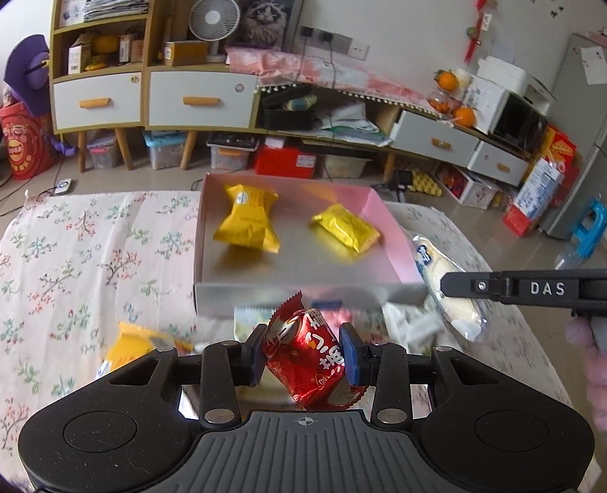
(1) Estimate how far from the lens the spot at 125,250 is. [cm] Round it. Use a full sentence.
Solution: Relative to the camera, the spot at 125,250 sits at a depth of 30 cm.
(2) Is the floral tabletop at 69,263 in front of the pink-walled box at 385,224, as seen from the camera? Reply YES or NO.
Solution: YES
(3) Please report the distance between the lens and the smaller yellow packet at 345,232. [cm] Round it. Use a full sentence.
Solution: From the viewpoint of this photo, the smaller yellow packet at 345,232 is 38 cm away.
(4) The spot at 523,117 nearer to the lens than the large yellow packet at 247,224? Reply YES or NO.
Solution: NO
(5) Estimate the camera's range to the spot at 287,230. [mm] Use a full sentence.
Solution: Looking through the camera, the spot at 287,230 is about 389 mm away.
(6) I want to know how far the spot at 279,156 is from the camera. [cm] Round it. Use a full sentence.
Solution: In this image, the depth of the spot at 279,156 is roughly 108 cm.
